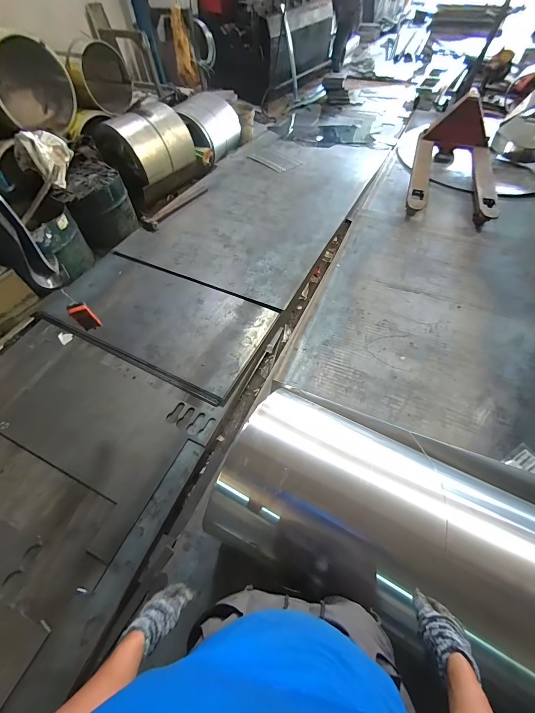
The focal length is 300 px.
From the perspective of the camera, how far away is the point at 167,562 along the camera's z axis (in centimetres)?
121.7

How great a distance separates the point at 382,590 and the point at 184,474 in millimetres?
885

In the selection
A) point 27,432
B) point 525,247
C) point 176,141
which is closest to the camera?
point 27,432

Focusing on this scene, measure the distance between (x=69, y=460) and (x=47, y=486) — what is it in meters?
0.129

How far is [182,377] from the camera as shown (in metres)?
1.640

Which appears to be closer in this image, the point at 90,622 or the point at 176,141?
the point at 90,622

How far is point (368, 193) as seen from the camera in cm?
244.6

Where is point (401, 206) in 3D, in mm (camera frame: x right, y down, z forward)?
(1051, -1174, 2375)

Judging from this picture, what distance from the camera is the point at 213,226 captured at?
2205mm

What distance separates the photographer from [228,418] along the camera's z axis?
5.135 ft

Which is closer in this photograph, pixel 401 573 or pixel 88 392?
pixel 401 573

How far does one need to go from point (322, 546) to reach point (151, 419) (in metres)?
1.009

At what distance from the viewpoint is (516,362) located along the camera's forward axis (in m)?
1.586

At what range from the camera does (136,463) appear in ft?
4.617

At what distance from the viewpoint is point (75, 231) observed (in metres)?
2.009

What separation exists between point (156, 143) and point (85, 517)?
2.511 metres

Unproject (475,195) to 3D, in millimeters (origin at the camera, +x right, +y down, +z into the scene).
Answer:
(1475, -1138, 2150)

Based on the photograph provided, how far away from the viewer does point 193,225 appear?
7.306ft

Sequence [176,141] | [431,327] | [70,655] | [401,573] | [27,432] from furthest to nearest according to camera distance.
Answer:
[176,141] > [431,327] > [27,432] > [70,655] > [401,573]

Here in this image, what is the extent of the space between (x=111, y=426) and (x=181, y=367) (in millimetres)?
453

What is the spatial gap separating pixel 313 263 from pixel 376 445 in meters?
1.357

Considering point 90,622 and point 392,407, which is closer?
point 90,622

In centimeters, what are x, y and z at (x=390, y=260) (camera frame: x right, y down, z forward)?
(85.5, -66.3, 209.8)
